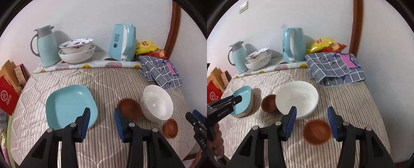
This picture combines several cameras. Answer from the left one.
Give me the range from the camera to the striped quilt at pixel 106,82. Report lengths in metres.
approximately 0.304 metres
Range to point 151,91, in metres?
approximately 0.227 metres
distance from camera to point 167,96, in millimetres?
approximately 204 millimetres
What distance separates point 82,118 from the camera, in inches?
approximately 3.6 inches
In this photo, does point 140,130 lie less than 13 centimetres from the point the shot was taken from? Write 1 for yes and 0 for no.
1
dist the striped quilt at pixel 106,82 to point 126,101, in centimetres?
approximately 11.4 centimetres
